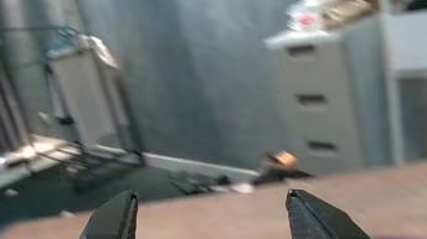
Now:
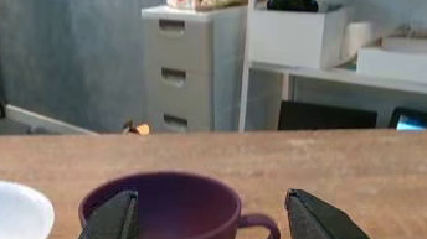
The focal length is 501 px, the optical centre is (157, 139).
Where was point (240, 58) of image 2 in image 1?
[382, 70]
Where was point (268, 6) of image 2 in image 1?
[407, 8]
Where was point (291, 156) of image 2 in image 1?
out of view
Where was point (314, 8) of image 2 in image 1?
out of view
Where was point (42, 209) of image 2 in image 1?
out of view
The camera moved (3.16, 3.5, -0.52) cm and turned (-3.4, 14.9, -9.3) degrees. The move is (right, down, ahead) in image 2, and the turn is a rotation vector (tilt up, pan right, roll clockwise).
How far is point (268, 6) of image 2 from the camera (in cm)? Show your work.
Same point in image 1: (407, 8)
Lens distortion: small
Corrected for the turn = (407, 8) rotated by (3.4, -14.9, 9.3) degrees = (281, 18)
Shift in x = 281 - 268 = 13 px
Pixels from centre = 281 - 157 = 124 px
Depth = (focal length × move right - pixels from centre × move ahead) / shift = (501 × 3.16 - 124 × (-0.52)) / 13 = (1583.16 - (-64.48)) / 13 = 1647.64 / 13 = 126.7 cm
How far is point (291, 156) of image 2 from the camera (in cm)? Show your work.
Same point in image 1: out of view, so can't triangulate
Estimated depth ≈ 53.4 cm
